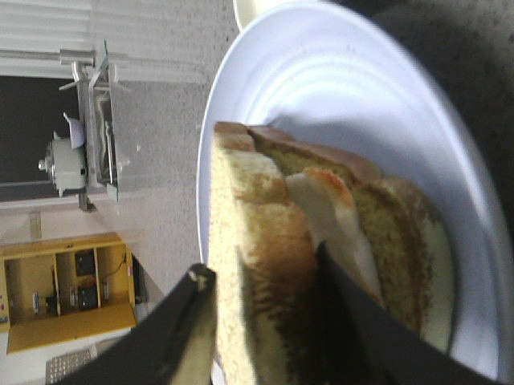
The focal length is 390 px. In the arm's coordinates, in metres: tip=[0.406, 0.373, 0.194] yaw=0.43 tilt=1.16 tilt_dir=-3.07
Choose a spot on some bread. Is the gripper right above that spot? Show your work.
Bread: at (242, 241)
Where the gripper would land: (264, 291)
Gap right in the picture ≈ 0.007 m (as if seen from straight overhead; perspective puts the point's pixel left of the landing spot)
Gap up in the picture ≈ 0.017 m
Picture right, in the arm's axes = (cos(yaw), sin(yaw)) = (cos(0.43), sin(0.43)) = (0.909, 0.417)
Picture up, in the arm's axes = (-sin(yaw), cos(yaw)) = (-0.417, 0.909)
Move = gap right × picture right + gap up × picture up = 0.007 × (0.909, 0.417) + 0.017 × (-0.417, 0.909) = (-0.001, 0.018) m
Goal = tip + move = (0.406, 0.373) + (-0.001, 0.018) = (0.405, 0.391) m
Length of the move = √((-0.001)² + 0.018²) = 0.018 m
Lined up (within 0.02 m)? 0.018 < 0.02, so yes
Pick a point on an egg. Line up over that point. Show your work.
Egg: at (325, 201)
Where the gripper would land: (264, 291)
Gap right in the picture ≈ -0.008 m (as if seen from straight overhead; perspective puts the point's pixel right of the landing spot)
Gap up in the picture ≈ 0.024 m
Picture right, in the arm's axes = (cos(yaw), sin(yaw)) = (cos(0.43), sin(0.43)) = (0.909, 0.417)
Picture up, in the arm's axes = (-sin(yaw), cos(yaw)) = (-0.417, 0.909)
Move = gap right × picture right + gap up × picture up = -0.008 × (0.909, 0.417) + 0.024 × (-0.417, 0.909) = (-0.017, 0.018) m
Goal = tip + move = (0.406, 0.373) + (-0.017, 0.018) = (0.389, 0.391) m
Length of the move = √((-0.017)² + 0.018²) = 0.025 m
Lined up before moving (within 0.02 m)? 0.025 ≥ 0.02, so no
